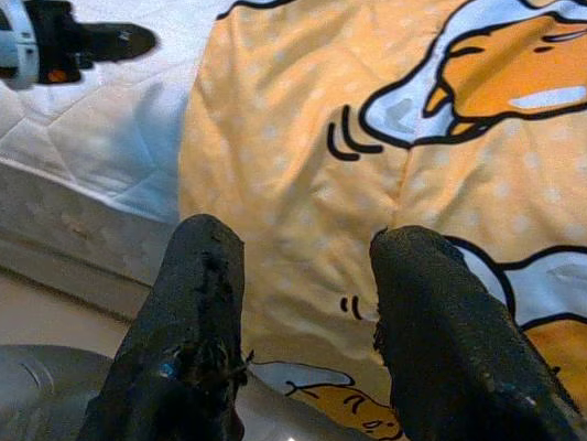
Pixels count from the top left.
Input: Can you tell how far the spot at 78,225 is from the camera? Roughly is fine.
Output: 24 inches
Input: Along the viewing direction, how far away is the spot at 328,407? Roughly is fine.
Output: 23 inches
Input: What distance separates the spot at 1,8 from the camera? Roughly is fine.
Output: 11 inches
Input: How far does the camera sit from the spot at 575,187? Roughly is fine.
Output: 12 inches
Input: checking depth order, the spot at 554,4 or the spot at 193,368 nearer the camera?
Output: the spot at 193,368
